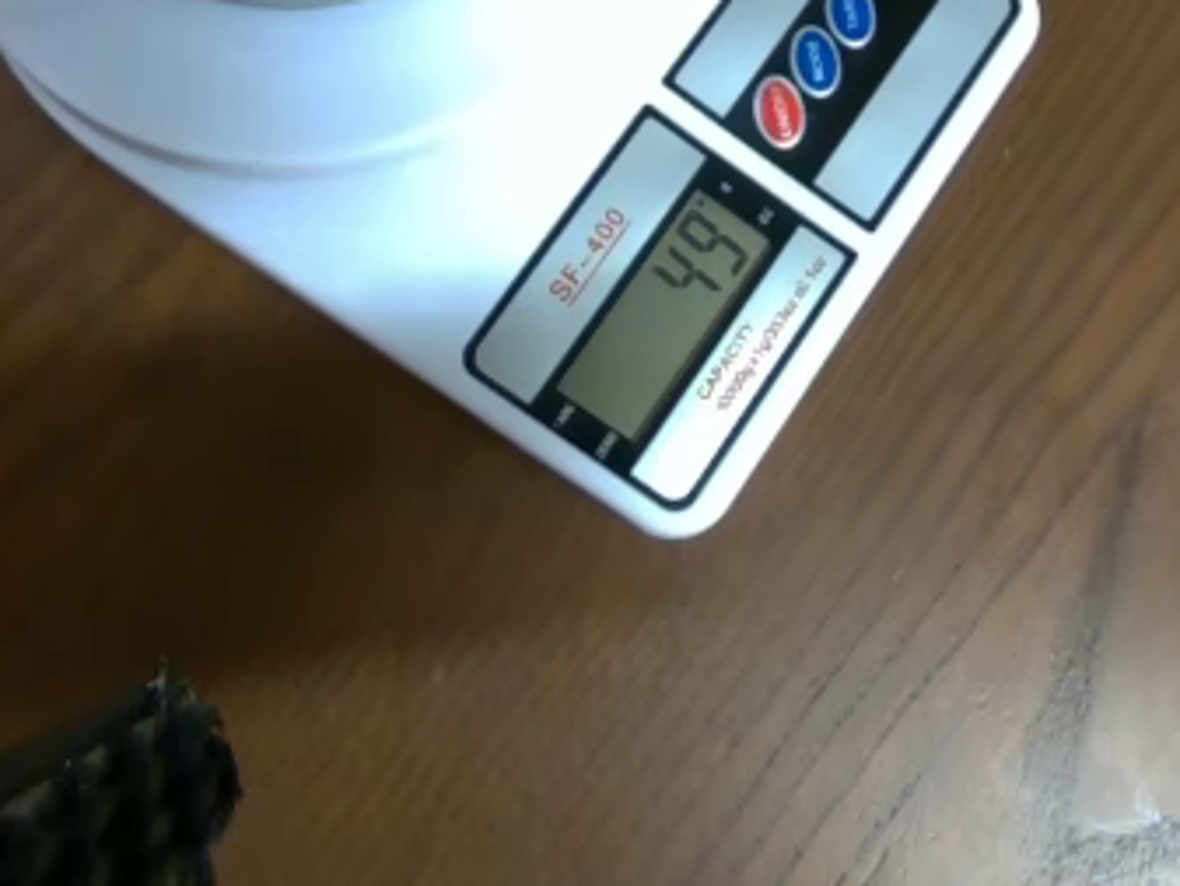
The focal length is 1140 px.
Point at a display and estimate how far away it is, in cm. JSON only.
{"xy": [691, 281], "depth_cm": 23.7}
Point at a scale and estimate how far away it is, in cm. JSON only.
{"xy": [582, 159], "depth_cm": 23.6}
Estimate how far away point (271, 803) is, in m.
0.23
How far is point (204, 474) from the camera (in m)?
0.24
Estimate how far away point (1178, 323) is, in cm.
26.3
